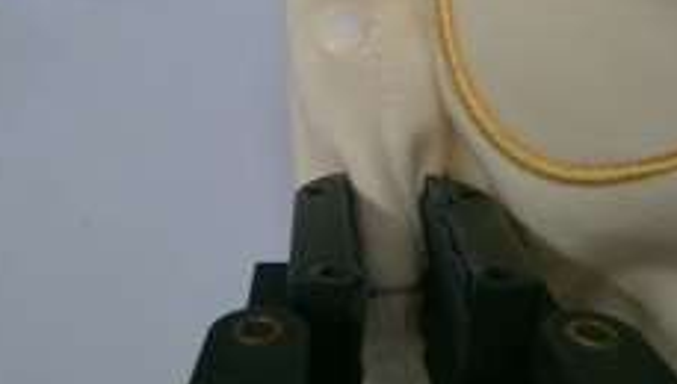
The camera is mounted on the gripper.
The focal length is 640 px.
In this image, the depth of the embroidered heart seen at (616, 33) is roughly 8.8 centimetres.
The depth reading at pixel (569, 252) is 8.4 centimetres.
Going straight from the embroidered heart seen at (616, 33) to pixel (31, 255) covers 14.3 centimetres.
